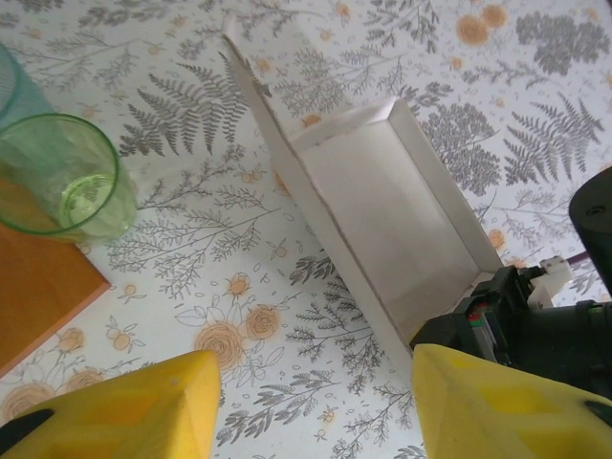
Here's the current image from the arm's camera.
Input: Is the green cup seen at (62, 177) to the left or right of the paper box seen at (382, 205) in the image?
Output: left
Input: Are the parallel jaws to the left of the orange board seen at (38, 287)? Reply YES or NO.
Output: NO
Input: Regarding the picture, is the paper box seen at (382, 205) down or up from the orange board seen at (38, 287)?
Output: up
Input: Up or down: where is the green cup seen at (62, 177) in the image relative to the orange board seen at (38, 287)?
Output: up
